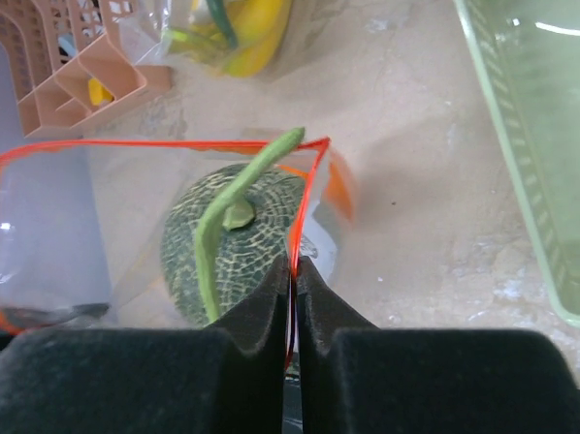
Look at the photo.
Is the spot at pixel x=274, y=266 nearer the camera than the spot at pixel x=502, y=157 is? -> yes
Is the spot at pixel x=290, y=76 nearer the camera than the spot at pixel x=441, y=77 is? -> no
Is the spot at pixel x=67, y=361 nearer the camera than the spot at pixel x=496, y=229 is? -> yes
What's the range from the camera to the spot at pixel x=399, y=68? Use a full sentence. -> The spot at pixel x=399, y=68 has a depth from the camera of 37cm.
